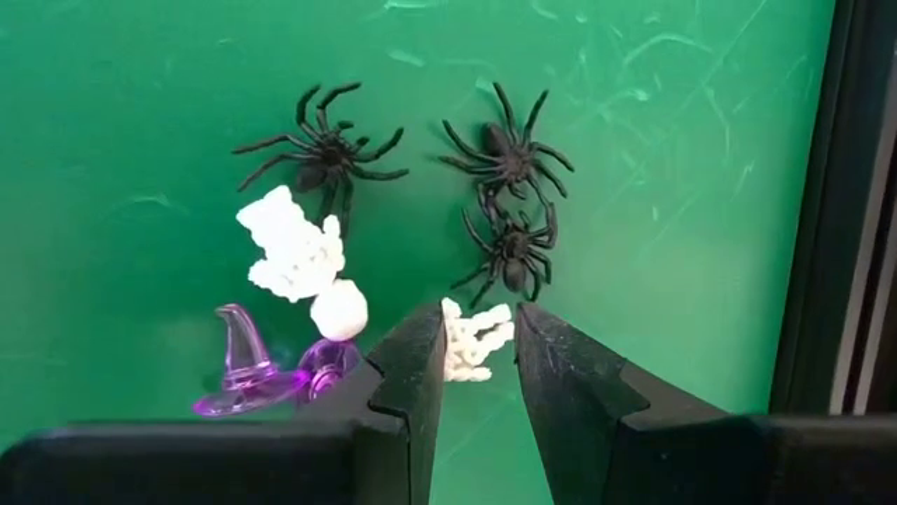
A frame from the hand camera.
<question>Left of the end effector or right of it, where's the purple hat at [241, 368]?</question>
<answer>Left.</answer>
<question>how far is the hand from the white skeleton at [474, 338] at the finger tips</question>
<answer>0.7 centimetres.</answer>
